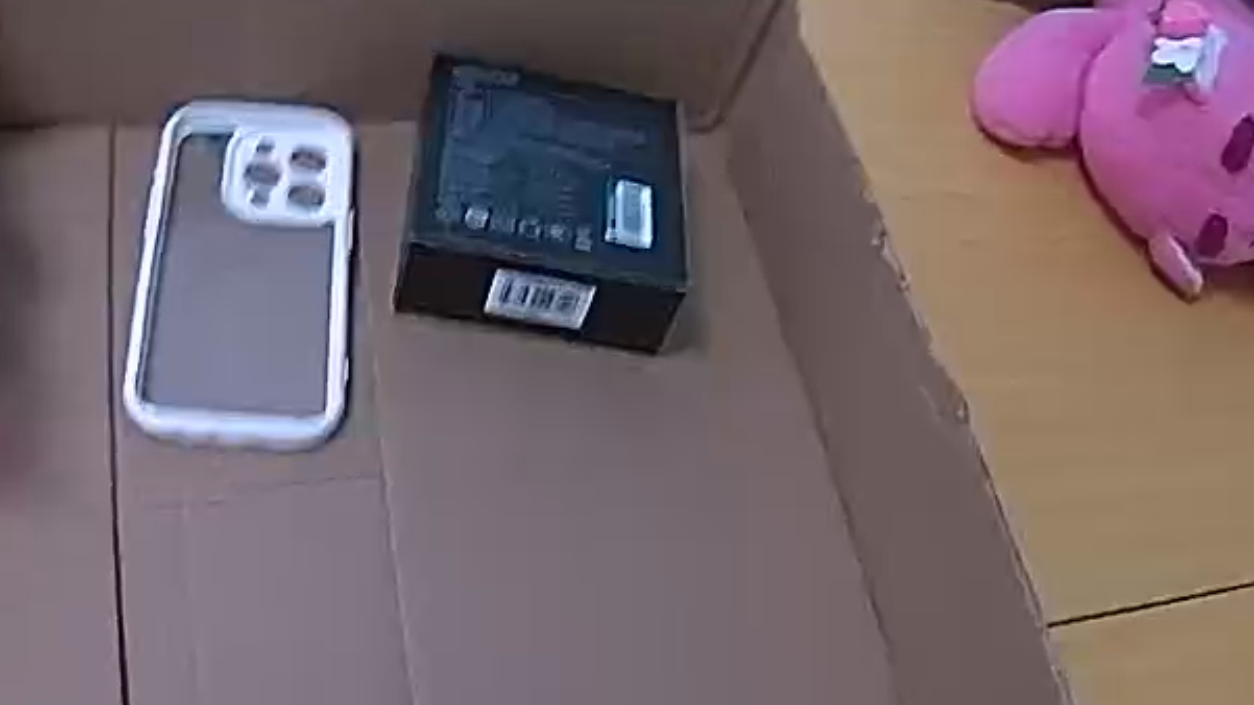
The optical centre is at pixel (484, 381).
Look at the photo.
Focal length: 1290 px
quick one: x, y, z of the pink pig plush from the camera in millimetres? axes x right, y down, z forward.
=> (303, -147, 510)
